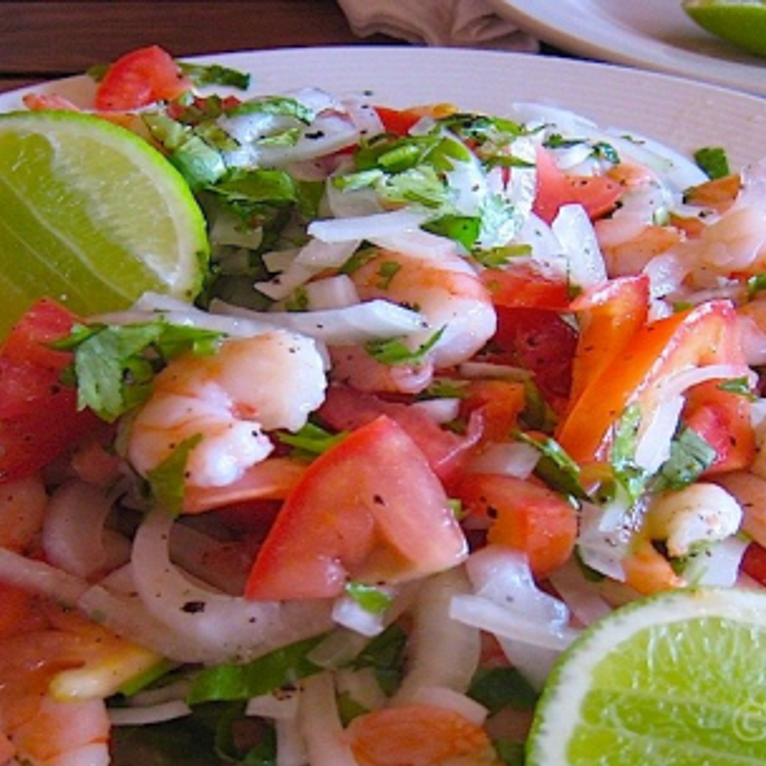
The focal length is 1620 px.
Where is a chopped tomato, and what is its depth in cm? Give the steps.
Pixel: (359, 520)
Edge pixels: (245, 585), (434, 477)
Apparent size = √((434 - 245)² + (585 - 477)²) = 218 px
True size ≈ 2.7 cm
Distance = focal length × true size / apparent size = 1620 × 2.7 / 218 = 20.1 cm
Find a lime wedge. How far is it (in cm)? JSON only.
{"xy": [26, 228], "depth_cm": 23.5}
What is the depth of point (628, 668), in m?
0.186
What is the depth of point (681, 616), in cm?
19.0
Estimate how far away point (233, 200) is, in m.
0.244
